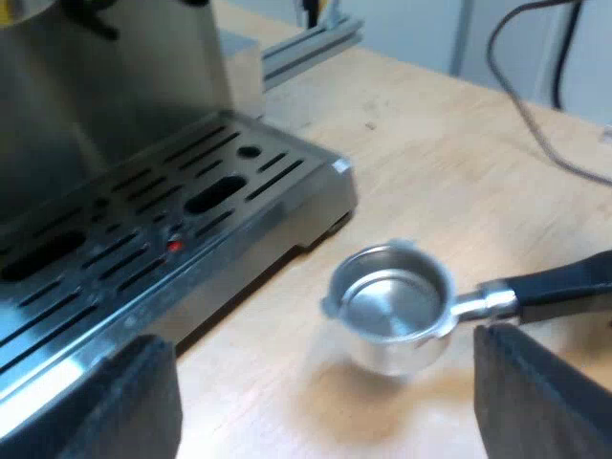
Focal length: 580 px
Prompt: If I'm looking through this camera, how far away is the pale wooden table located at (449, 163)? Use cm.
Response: 55.0 cm, roughly.

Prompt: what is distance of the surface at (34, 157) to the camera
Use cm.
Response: Depth: 37.0 cm.

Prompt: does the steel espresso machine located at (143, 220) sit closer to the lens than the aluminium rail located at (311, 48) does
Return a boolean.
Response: true

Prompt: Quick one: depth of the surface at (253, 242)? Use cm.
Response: Approximately 38.1 cm.

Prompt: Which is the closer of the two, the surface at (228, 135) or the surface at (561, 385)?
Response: That's the surface at (561, 385).

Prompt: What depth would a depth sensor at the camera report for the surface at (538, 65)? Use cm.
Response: It's roughly 135.0 cm from the lens.

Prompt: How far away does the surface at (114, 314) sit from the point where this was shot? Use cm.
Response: 31.9 cm, roughly.

